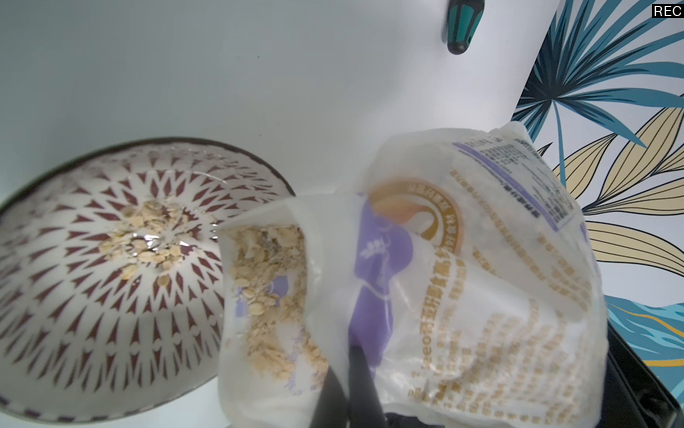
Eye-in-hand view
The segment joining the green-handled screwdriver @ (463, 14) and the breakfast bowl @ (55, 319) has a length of 33.6 cm.
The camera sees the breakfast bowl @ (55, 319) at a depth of 10.3 cm.
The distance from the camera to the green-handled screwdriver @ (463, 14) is 23.6 cm.
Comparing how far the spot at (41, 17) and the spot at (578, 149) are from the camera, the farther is the spot at (578, 149).
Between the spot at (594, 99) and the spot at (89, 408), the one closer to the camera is the spot at (89, 408).
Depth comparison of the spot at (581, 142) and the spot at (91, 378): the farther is the spot at (581, 142).
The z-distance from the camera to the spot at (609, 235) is 45.9 cm.
